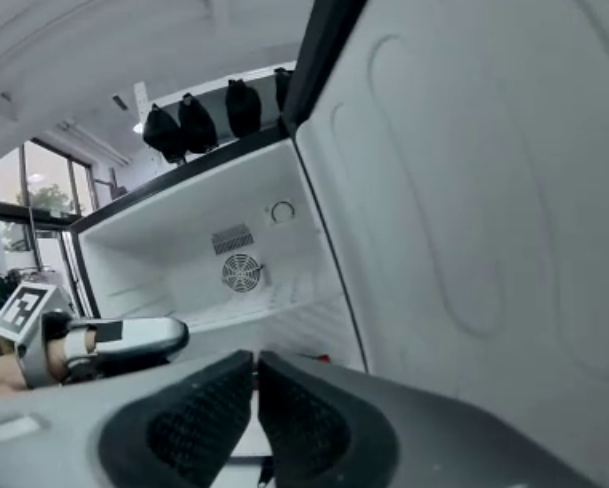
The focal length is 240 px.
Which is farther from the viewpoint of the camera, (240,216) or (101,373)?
(240,216)

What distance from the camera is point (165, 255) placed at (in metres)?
0.49

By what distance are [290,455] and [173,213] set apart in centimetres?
36.5

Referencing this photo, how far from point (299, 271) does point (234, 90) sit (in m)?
0.84

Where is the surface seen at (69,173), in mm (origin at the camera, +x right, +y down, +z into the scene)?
(-5436, -1639, 3883)

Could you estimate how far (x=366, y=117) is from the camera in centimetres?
13.2

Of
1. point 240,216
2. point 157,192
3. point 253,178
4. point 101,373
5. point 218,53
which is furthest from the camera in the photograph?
point 218,53

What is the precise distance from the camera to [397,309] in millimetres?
172

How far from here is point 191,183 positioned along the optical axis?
27.5 centimetres

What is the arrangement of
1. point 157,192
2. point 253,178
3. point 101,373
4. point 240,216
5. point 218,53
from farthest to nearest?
point 218,53 → point 240,216 → point 253,178 → point 157,192 → point 101,373

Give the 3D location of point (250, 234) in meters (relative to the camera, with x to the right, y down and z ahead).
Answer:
(-0.112, -0.020, 0.492)

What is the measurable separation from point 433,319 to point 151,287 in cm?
49.0

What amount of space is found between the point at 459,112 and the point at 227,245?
0.47 meters

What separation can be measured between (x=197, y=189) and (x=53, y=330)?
235mm

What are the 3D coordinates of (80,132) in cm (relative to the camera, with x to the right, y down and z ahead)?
(-499.2, -257.1, 370.3)

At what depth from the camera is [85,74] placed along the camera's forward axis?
1.18 meters

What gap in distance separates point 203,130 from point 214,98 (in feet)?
0.69

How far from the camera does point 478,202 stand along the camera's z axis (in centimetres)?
9.0

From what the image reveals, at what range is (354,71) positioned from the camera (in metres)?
0.12

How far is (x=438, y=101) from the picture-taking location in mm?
87

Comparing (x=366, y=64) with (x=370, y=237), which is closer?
(x=366, y=64)

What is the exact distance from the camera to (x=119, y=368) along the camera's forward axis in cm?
15.4

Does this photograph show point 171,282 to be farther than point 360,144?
Yes
